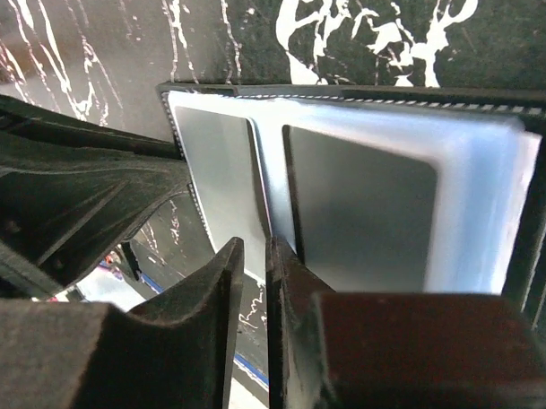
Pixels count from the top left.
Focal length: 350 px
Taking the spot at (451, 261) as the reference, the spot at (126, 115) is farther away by 4 inches.
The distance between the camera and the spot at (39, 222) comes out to 5 inches.
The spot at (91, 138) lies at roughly 6 inches from the camera.
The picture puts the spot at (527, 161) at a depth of 3 inches.
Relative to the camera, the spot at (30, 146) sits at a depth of 5 inches.
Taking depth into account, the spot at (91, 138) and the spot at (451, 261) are 6 inches apart.
